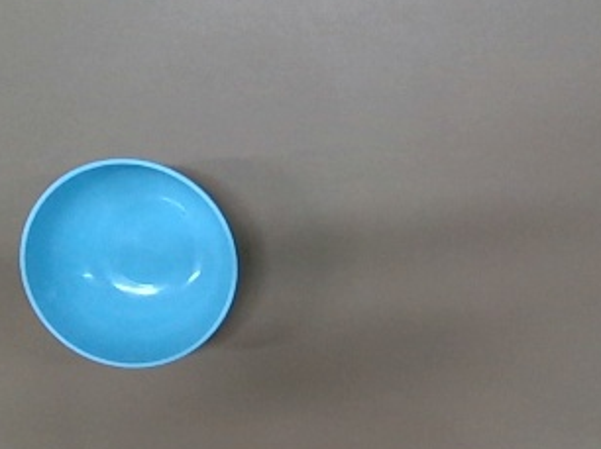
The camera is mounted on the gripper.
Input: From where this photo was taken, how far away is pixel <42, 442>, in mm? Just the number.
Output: 562
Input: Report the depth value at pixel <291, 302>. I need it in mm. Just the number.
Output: 532
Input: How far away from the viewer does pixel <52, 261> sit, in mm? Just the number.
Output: 492
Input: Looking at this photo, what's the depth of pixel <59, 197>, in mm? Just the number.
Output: 476
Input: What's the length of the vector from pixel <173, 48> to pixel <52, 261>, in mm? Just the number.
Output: 158
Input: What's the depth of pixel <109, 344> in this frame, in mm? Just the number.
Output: 495
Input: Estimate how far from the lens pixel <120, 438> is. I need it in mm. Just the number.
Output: 559
